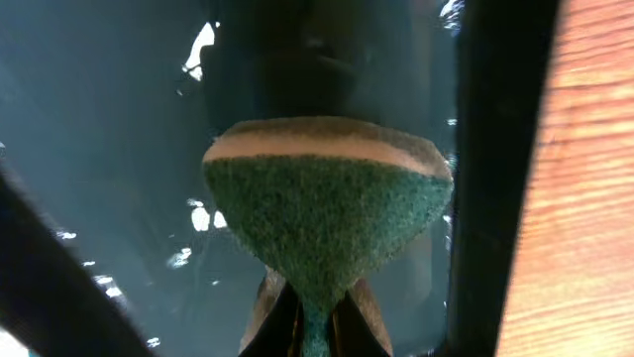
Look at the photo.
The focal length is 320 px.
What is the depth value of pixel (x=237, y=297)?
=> About 17.1 centimetres.
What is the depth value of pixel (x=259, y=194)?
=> About 7.3 centimetres.
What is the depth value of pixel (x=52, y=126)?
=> About 11.3 centimetres.
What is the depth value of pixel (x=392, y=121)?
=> About 12.9 centimetres.
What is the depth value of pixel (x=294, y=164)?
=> About 7.0 centimetres.
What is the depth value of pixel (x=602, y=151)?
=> About 15.5 centimetres.
